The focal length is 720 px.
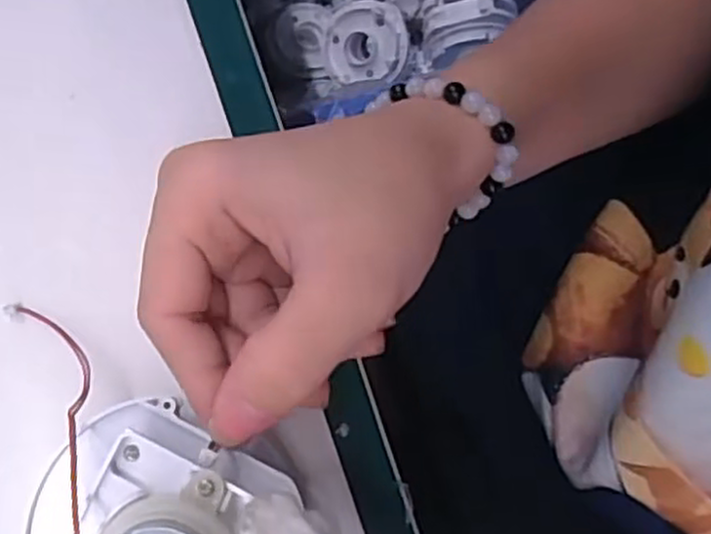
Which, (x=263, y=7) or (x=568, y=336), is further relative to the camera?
(x=263, y=7)

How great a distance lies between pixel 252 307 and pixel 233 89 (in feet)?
0.284

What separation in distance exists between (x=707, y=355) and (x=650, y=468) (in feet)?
0.177

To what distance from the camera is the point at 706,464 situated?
28.9cm

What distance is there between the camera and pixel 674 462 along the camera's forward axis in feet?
0.948

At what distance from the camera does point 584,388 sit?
340mm

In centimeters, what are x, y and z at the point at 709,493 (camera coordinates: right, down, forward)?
(12.2, 8.0, 29.5)

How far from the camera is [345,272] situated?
0.164m

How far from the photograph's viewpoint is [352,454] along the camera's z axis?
8.98 inches

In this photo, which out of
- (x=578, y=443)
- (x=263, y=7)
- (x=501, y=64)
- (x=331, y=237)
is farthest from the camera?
(x=263, y=7)

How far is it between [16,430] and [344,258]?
0.423 feet

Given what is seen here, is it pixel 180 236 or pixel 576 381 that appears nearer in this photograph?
pixel 180 236

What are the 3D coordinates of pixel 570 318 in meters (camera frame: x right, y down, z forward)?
(0.092, 0.022, 0.353)

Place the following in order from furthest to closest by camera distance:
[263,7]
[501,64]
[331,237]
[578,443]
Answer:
1. [263,7]
2. [578,443]
3. [501,64]
4. [331,237]

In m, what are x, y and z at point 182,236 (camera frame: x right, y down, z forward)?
(-0.042, -0.007, 0.168)

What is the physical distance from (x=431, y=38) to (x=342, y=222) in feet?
1.523

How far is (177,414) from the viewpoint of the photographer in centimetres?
18.2

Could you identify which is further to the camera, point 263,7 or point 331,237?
point 263,7

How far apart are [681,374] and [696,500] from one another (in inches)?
2.15

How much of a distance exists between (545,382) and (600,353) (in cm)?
2.6

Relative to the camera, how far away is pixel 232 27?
25.0 centimetres

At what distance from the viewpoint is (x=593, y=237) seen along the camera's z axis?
0.357 m

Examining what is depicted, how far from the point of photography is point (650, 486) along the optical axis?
0.299 meters
